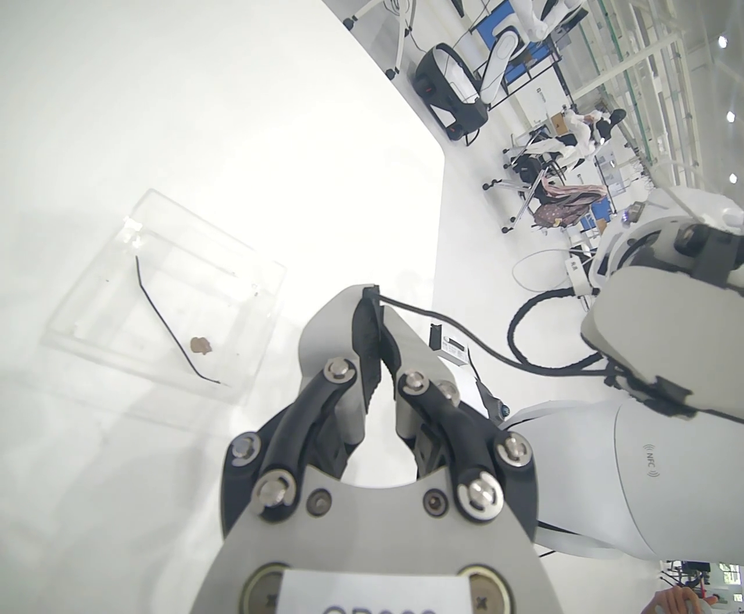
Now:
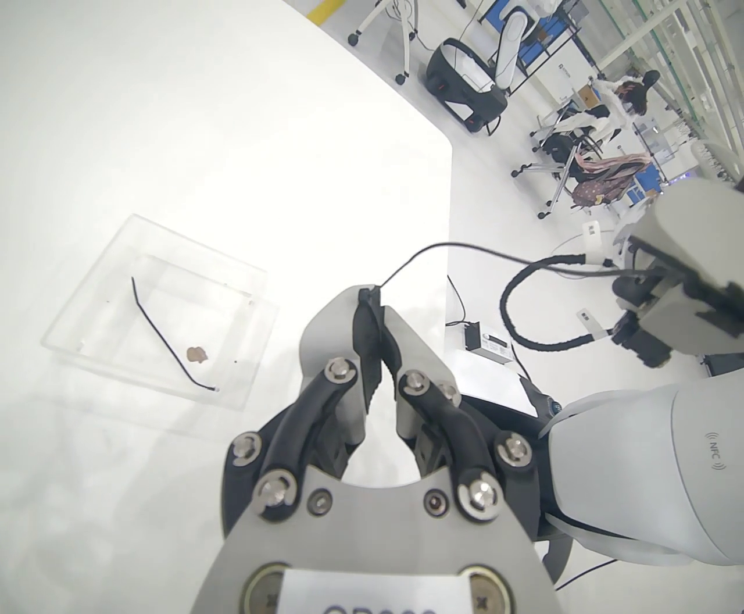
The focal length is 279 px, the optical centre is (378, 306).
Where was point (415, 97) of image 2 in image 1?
[402, 96]
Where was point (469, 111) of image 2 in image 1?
[452, 119]
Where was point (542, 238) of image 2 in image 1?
[503, 251]
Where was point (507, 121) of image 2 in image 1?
[483, 134]
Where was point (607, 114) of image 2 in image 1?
[574, 143]
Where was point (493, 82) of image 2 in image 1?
[477, 95]
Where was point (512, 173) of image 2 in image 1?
[484, 186]
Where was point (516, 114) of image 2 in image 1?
[492, 130]
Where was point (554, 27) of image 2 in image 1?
[539, 51]
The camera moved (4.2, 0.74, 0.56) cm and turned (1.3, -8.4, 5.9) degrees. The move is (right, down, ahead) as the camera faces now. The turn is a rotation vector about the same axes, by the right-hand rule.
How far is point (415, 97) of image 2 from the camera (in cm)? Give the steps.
In image 1: (402, 96)
Lens distortion: small
With the camera's turn undone = (402, 96) rotated by (-1.3, 8.4, -5.9) degrees = (421, 99)
Shift in x = 421 - 415 = 6 px, too small to triangulate
Depth by eye ≈ 201.4 cm
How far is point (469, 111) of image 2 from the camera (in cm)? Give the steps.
In image 1: (452, 119)
Lens distortion: small
With the camera's turn undone = (452, 119) rotated by (-1.3, 8.4, -5.9) degrees = (476, 111)
Shift in x = 476 - 469 = 7 px, too small to triangulate
Depth by eye ≈ 222.1 cm
